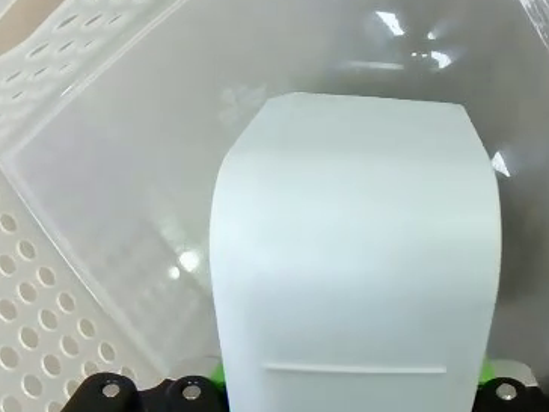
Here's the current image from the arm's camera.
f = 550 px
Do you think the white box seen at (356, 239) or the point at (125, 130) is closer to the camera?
The white box seen at (356, 239)
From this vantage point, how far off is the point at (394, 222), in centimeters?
About 7.7 centimeters
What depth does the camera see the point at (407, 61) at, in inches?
About 5.6 inches
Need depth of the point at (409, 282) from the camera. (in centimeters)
About 7.6 centimeters
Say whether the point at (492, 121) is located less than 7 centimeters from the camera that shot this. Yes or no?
No
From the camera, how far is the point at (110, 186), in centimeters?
About 19.1 centimeters
